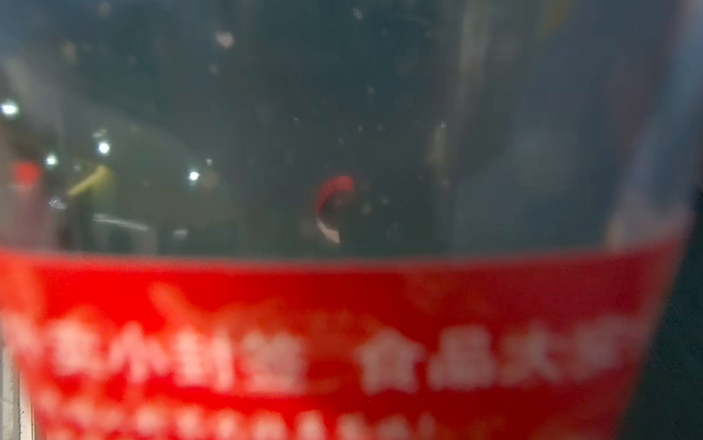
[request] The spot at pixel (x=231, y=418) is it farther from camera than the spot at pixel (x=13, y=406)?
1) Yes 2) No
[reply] 2
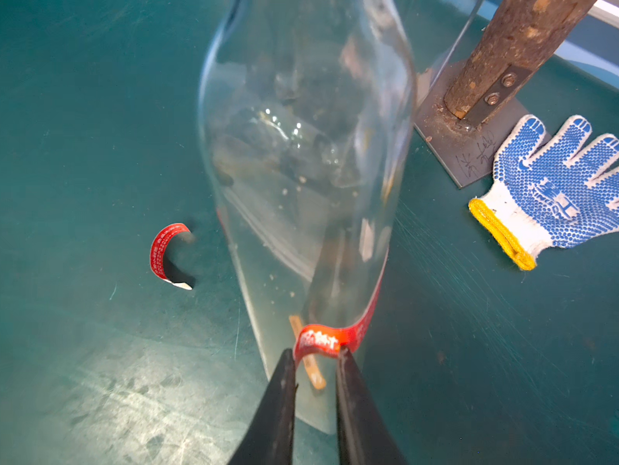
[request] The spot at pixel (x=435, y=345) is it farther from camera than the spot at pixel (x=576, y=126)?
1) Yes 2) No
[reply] 2
